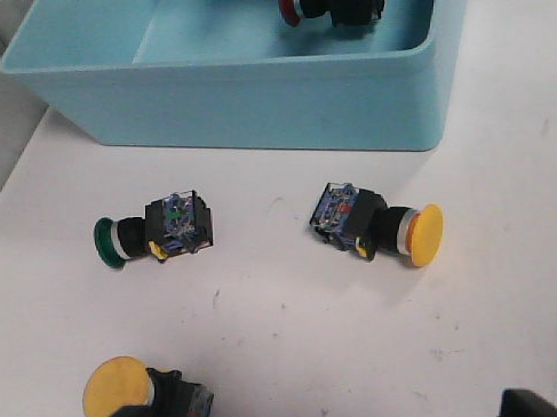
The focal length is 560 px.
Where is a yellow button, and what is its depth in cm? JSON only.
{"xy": [118, 383], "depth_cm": 28.5}
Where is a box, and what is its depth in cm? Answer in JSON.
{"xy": [156, 73], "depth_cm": 35.7}
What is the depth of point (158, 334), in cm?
39.3
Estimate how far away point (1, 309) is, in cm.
44.1
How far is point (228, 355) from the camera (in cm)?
37.1
